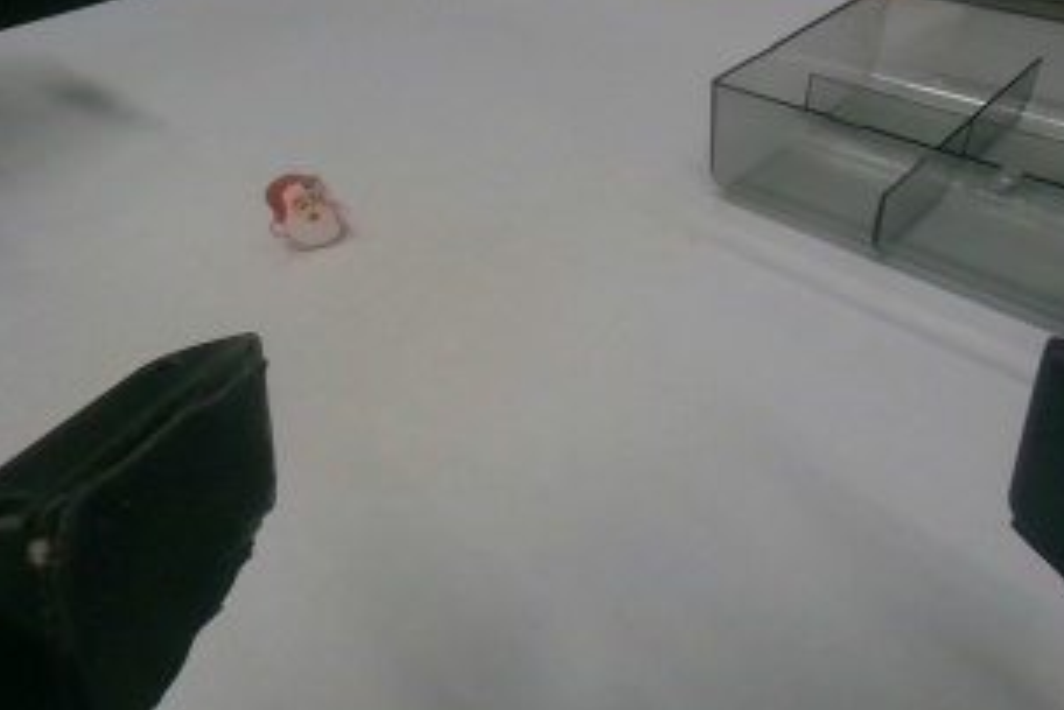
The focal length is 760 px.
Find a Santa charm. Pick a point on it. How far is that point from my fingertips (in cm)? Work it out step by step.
Where the fingertips would meet: pixel (622, 365), depth: about 11.2 cm
Santa charm: pixel (309, 222), depth: about 26.0 cm
Ahead = object depth - fingertip depth = 26.0 - 11.2 = 14.8 cm
Right of the fingertips: about -9.5 cm
Down from the fingertips: about -4.0 cm
Distance = sqrt(ahead^2 + right^2 + down^2) = sqrt(14.8^2 + (-9.5)^2 + (-4.0)^2) = 18.0 cm
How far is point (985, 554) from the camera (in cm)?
16.1
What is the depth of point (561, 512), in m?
0.178
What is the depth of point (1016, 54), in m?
0.282
